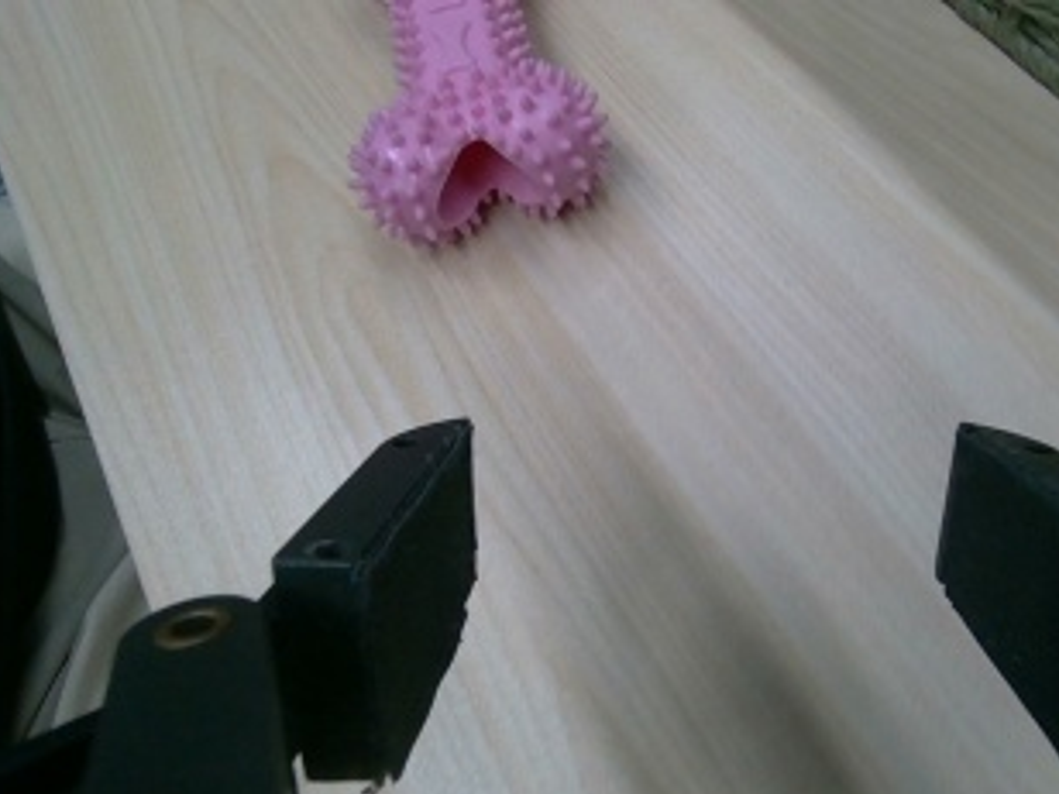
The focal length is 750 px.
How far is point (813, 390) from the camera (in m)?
0.157
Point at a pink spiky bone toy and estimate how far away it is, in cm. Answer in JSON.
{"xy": [486, 132], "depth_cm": 15.9}
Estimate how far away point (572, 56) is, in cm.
20.1
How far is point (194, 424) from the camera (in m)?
0.174
